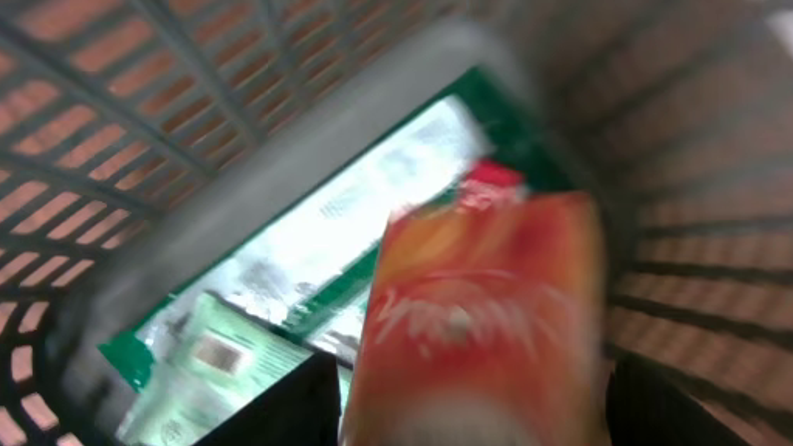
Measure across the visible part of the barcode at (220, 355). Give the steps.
Real size ≈ 2.5 cm
Opposite edges: (198, 344), (238, 364)
Size in pixels = √((238 - 198)² + (364 - 344)²) = 45 px
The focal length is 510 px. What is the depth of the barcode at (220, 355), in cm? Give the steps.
Distance = focal length × real size / size in pixels = 510 × 2.5 / 45 = 28.3 cm
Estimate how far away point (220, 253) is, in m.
0.310
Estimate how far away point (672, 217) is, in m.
0.334
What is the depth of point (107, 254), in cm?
28.6
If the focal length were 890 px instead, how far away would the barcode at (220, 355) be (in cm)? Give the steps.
Distance = focal length × real size / size in pixels = 890 × 2.5 / 45 = 49.4 cm
